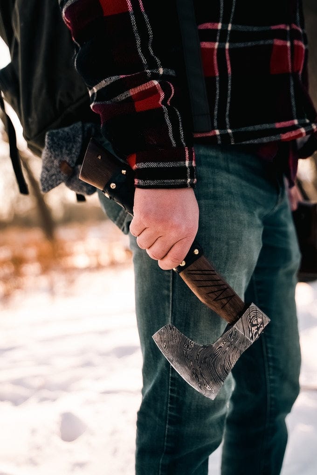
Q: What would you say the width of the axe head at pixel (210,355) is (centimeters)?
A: 11.2 centimetres
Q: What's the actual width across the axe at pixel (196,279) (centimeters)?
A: 12.9 centimetres
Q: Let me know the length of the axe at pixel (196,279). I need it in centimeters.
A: 38.6 centimetres
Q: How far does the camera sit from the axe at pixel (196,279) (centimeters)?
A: 59.4 centimetres
